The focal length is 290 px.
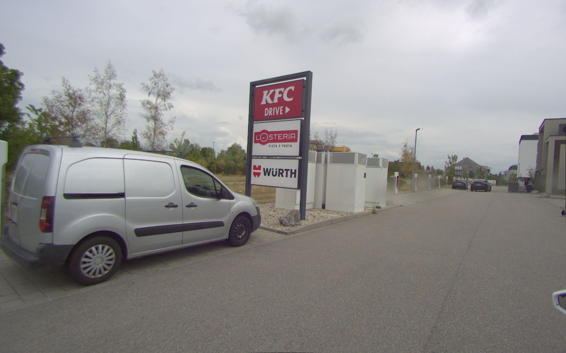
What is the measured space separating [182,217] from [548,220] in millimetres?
12081

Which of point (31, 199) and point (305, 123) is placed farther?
point (305, 123)

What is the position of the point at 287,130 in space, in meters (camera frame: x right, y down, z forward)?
(0.06, -1.44, 8.96)

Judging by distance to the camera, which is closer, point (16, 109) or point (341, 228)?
point (341, 228)

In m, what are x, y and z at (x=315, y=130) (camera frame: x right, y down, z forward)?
(5.78, -8.96, 55.88)

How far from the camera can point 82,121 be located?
19398 millimetres

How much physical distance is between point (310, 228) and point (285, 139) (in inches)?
110

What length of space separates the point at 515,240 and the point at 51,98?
24.7 m

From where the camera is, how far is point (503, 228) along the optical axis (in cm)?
831

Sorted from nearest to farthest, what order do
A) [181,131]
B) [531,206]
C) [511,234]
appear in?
[511,234], [531,206], [181,131]

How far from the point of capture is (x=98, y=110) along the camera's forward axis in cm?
2350

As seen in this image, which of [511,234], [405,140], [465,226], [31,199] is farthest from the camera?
[405,140]

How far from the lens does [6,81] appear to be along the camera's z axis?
946 centimetres

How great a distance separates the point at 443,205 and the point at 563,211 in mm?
4786

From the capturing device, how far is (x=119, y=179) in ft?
13.4

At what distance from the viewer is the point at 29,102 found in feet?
76.4

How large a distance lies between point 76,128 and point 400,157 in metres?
62.9

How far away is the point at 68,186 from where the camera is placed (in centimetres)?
358

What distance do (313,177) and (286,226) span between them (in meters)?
4.66

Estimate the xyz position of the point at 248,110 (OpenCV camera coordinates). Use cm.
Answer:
(-125, -224, 991)

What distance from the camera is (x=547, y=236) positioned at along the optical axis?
23.4 feet

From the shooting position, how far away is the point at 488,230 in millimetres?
7933

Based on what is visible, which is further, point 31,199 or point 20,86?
point 20,86
